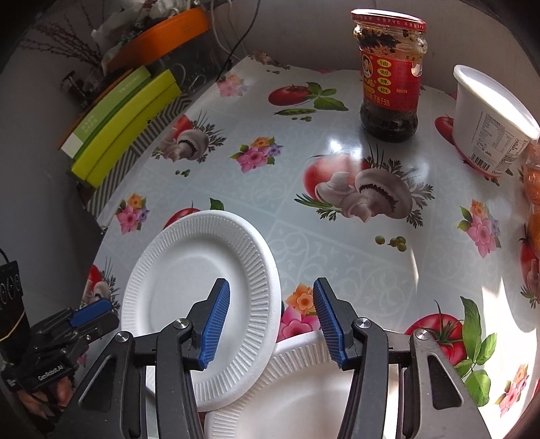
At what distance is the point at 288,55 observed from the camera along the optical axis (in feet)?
1.007

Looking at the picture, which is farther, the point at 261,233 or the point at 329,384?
the point at 261,233

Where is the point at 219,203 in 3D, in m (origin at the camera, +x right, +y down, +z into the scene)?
(-0.051, -0.027, 0.205)

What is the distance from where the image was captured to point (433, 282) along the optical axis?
0.376 ft

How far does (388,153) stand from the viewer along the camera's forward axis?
17.4 cm

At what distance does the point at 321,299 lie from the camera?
0.322 ft

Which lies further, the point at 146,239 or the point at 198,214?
the point at 146,239

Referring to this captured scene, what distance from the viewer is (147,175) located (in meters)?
0.245

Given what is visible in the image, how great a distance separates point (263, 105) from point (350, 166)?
178 millimetres

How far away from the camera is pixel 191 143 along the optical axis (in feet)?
0.867

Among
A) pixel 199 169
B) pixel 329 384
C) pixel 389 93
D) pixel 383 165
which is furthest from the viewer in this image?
pixel 199 169

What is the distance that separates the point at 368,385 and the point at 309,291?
0.100 metres

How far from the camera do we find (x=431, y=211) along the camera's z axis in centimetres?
13.7

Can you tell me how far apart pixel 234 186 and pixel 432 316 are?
21.5cm

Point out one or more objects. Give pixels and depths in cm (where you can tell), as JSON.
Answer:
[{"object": "white tub", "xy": [489, 118]}, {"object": "red-labelled chilli sauce jar", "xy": [388, 78], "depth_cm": 11.8}]

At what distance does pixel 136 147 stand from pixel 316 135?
34.1 centimetres

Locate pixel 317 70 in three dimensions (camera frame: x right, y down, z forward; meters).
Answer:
(0.088, -0.298, 0.297)

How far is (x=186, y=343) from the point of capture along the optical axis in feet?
0.228
